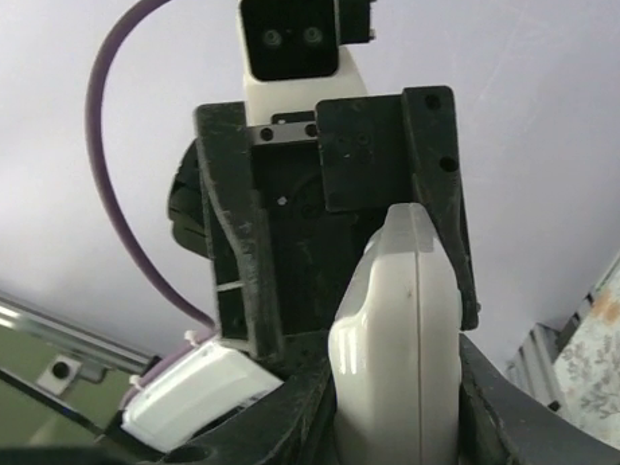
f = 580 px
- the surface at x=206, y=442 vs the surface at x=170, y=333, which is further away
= surface at x=170, y=333
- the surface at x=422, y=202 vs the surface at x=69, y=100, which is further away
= surface at x=69, y=100
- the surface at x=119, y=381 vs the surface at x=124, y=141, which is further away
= surface at x=119, y=381
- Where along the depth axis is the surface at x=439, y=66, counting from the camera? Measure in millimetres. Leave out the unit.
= 663
